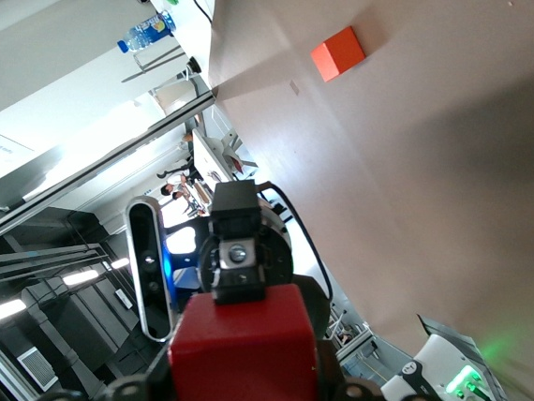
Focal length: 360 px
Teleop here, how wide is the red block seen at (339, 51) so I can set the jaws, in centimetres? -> around 6.4 cm
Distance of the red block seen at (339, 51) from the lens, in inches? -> around 19.8 in
